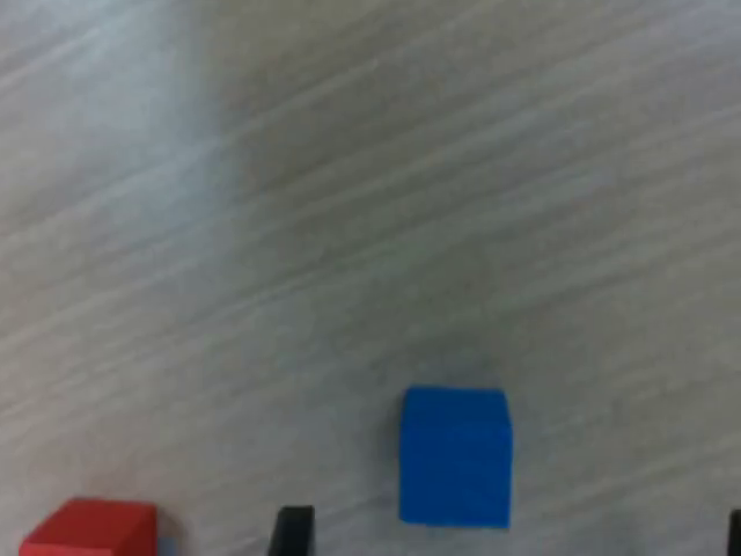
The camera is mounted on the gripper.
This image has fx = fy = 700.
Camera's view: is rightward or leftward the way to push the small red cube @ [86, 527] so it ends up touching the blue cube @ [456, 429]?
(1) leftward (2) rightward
2

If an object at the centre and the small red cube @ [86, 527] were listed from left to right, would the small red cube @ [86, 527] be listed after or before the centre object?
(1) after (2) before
2

